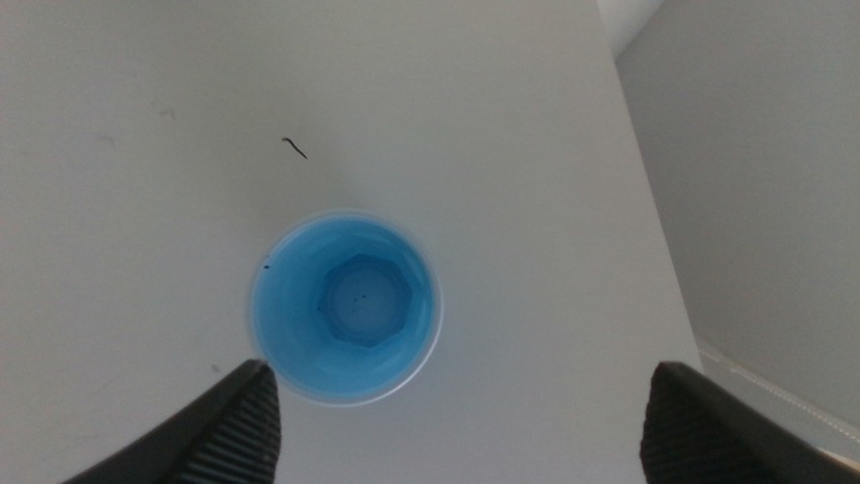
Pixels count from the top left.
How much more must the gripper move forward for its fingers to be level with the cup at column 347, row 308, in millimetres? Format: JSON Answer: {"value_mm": 177}
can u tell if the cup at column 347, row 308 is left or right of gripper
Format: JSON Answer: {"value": "left"}
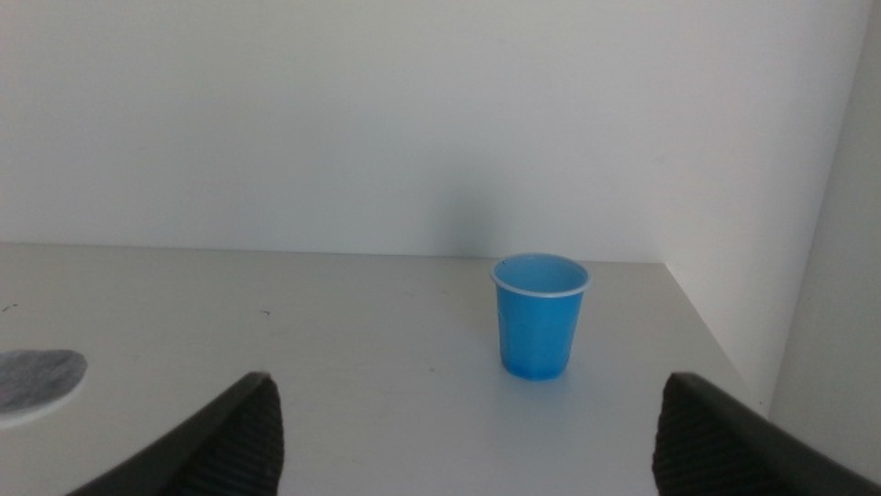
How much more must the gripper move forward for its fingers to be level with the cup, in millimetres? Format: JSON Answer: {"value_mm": 285}
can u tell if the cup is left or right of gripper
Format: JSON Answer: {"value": "right"}
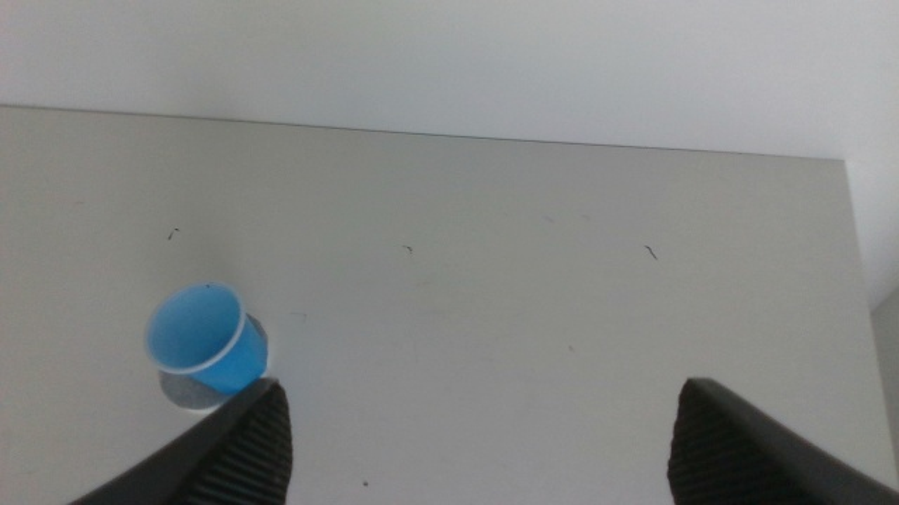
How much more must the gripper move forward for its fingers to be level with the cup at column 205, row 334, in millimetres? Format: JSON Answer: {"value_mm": 334}
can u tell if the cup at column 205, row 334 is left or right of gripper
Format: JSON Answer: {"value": "left"}
